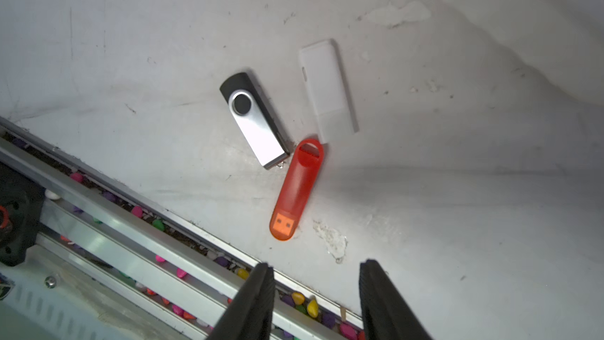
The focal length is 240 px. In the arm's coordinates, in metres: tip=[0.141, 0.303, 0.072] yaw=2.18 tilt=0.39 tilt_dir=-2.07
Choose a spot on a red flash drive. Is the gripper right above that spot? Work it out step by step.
Red flash drive: pixel (296, 189)
Going straight down, the gripper lands at: (332, 215)
Gap right in the picture ~ -0.020 m
Gap up in the picture ~ 0.018 m
Picture right, in the arm's axes = (cos(yaw), sin(yaw)) = (cos(2.18), sin(2.18)) = (-0.572, 0.820)
Picture up, in the arm's axes = (-sin(yaw), cos(yaw)) = (-0.820, -0.572)
Move = gap right * picture right + gap up * picture up = -0.020 * (-0.572, 0.820) + 0.018 * (-0.820, -0.572) = (-0.003, -0.027) m
New position = tip + move = (0.141, 0.303) + (-0.003, -0.027) = (0.138, 0.276) m
Distance to move = sqrt((-0.003)**2 + (-0.027)**2) = 0.027 m
Lined up (within 0.02 m)? 0.027 >= 0.02, so no
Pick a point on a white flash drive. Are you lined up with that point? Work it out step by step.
White flash drive: pixel (328, 89)
Going straight down, the gripper lands at: (332, 215)
Gap right in the picture ~ -0.002 m
Gap up in the picture ~ 0.072 m
Picture right, in the arm's axes = (cos(yaw), sin(yaw)) = (cos(2.18), sin(2.18)) = (-0.572, 0.820)
Picture up, in the arm's axes = (-sin(yaw), cos(yaw)) = (-0.820, -0.572)
Move = gap right * picture right + gap up * picture up = -0.002 * (-0.572, 0.820) + 0.072 * (-0.820, -0.572) = (-0.058, -0.043) m
New position = tip + move = (0.141, 0.303) + (-0.058, -0.043) = (0.083, 0.260) m
Distance to move = sqrt((-0.058)**2 + (-0.043)**2) = 0.072 m
Lined up (within 0.02 m)? 0.072 >= 0.02, so no
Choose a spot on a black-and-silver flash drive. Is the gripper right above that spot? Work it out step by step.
Black-and-silver flash drive: pixel (254, 119)
Going straight down, the gripper lands at: (332, 215)
Gap right in the picture ~ -0.045 m
Gap up in the picture ~ 0.056 m
Picture right, in the arm's axes = (cos(yaw), sin(yaw)) = (cos(2.18), sin(2.18)) = (-0.572, 0.820)
Picture up, in the arm's axes = (-sin(yaw), cos(yaw)) = (-0.820, -0.572)
Move = gap right * picture right + gap up * picture up = -0.045 * (-0.572, 0.820) + 0.056 * (-0.820, -0.572) = (-0.020, -0.069) m
New position = tip + move = (0.141, 0.303) + (-0.020, -0.069) = (0.121, 0.234) m
Distance to move = sqrt((-0.020)**2 + (-0.069)**2) = 0.072 m
Lined up (within 0.02 m)? 0.072 >= 0.02, so no
